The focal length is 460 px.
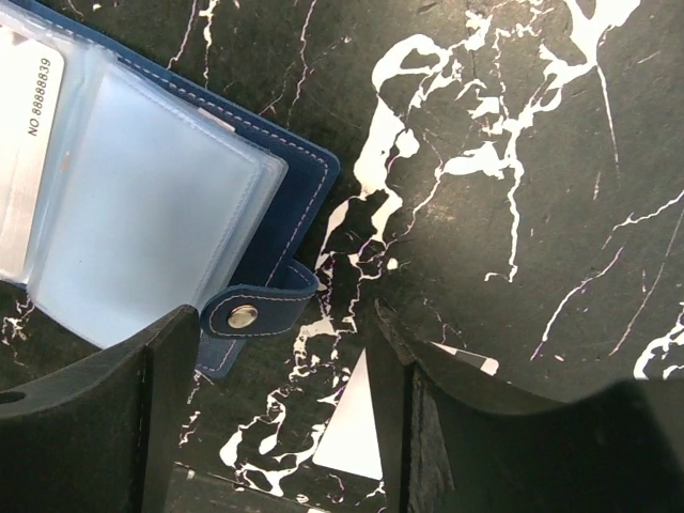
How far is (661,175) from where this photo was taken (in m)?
0.155

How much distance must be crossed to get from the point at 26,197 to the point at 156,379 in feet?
0.301

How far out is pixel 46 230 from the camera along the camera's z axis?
151 millimetres

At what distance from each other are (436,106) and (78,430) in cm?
12.6

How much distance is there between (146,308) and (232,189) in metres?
0.056

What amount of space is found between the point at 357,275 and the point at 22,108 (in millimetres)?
121

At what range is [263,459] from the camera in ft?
0.724

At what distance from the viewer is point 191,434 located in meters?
0.213

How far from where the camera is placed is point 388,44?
13.5 cm

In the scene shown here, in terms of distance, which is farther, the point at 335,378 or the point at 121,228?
the point at 335,378

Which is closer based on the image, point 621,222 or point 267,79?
point 267,79

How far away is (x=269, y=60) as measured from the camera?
137 millimetres

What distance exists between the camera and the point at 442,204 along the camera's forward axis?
0.521 ft

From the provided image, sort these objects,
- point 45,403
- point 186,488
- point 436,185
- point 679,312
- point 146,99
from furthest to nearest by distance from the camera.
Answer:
point 186,488, point 679,312, point 436,185, point 146,99, point 45,403

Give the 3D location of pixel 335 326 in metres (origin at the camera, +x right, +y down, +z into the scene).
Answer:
(-0.003, 0.028, 0.183)

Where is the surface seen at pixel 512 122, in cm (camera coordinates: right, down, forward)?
(5.2, -4.1, 14.6)

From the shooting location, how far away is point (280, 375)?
19.5 cm
